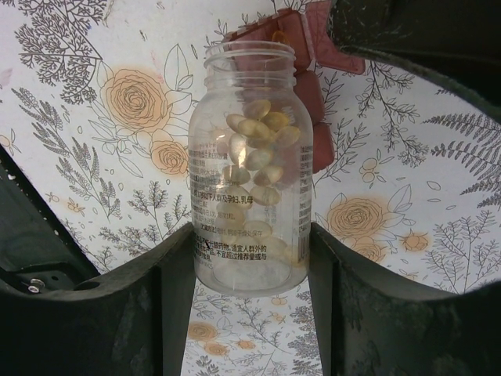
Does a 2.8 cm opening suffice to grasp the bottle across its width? no
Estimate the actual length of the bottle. 9.2 cm
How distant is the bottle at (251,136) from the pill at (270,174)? 1.5 cm
